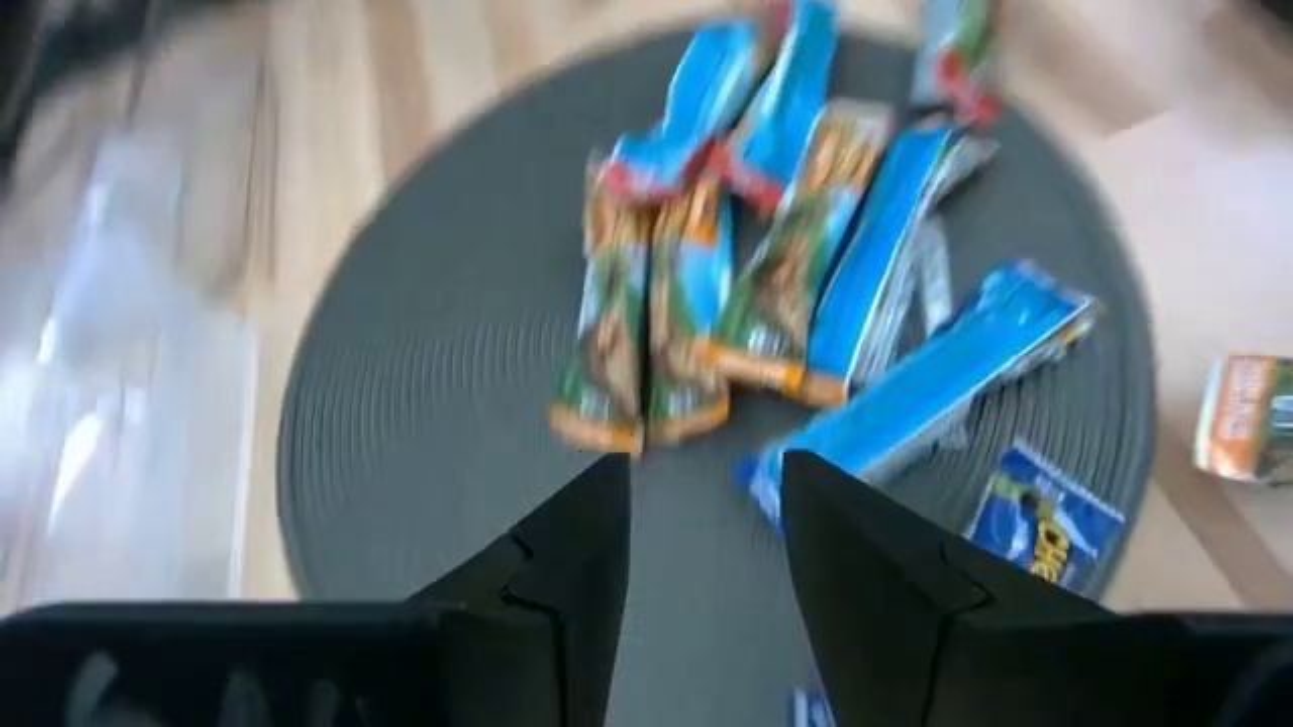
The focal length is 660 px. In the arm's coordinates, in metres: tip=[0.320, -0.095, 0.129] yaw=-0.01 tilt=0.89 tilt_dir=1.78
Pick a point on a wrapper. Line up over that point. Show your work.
Wrapper: at (693, 223)
Where the gripper would land: (788, 616)
Gap right in the image ≈ -0.020 m
Gap up in the image ≈ 0.152 m
Image right, in the arm's axes = (cos(yaw), sin(yaw)) = (cos(-0.01), sin(-0.01)) = (1.000, -0.010)
Image up, in the arm's axes = (-sin(yaw), cos(yaw)) = (0.010, 1.000)
Move = gap right × image right + gap up × image up = -0.020 × (1.000, -0.010) + 0.152 × (0.010, 1.000) = (-0.018, 0.152) m
Goal = tip + move = (0.320, -0.095) + (-0.018, 0.152) = (0.302, 0.057) m
Length of the move = √((-0.018)² + 0.152²) = 0.153 m
Already lined up (within 0.02 m)? 0.153 ≥ 0.02, so no
